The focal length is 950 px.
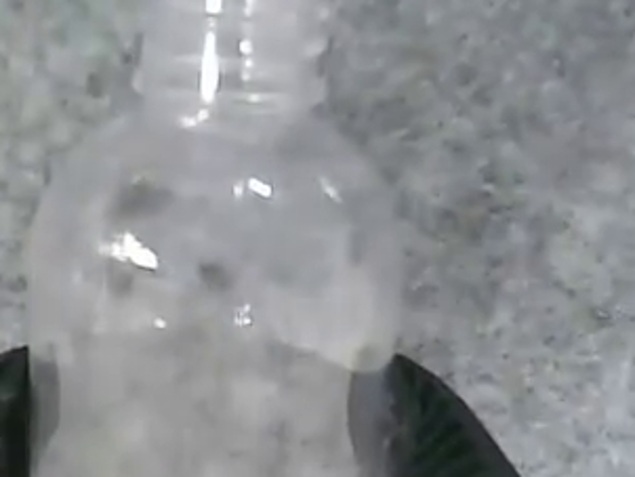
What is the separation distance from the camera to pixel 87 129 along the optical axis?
10.5cm

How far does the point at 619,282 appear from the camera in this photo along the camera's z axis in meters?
0.12

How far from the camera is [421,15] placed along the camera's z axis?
0.10 metres

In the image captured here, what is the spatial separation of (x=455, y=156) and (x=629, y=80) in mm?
20

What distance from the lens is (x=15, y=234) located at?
0.11 m

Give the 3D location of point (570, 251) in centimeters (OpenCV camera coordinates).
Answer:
(3.0, 0.1, 11.7)

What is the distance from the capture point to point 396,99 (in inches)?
4.21

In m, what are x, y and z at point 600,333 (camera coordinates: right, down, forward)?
(0.035, 0.012, 0.122)

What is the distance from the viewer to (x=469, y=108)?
4.25 inches

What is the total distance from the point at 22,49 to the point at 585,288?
0.236 feet

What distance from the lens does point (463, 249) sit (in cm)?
11.5

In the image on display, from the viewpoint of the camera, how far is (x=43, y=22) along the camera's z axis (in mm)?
100

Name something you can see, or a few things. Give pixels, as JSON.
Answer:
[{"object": "uncapped clear bottle", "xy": [217, 206]}]
